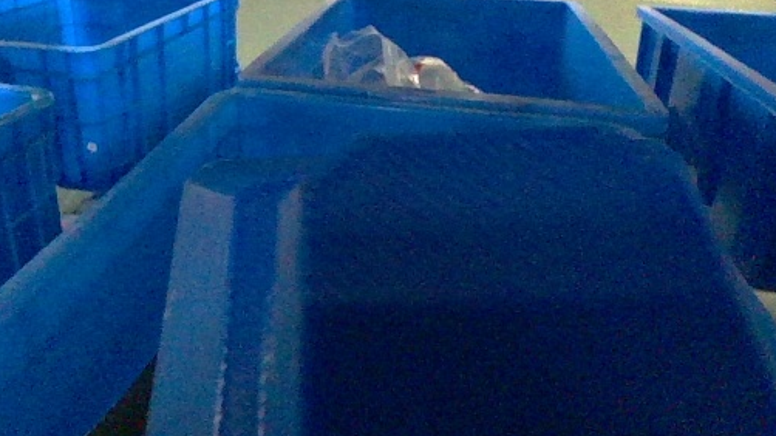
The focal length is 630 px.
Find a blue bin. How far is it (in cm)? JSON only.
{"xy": [561, 68], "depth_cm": 86.2}
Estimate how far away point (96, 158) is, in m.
0.657
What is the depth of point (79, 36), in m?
1.042
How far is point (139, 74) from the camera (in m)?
0.696
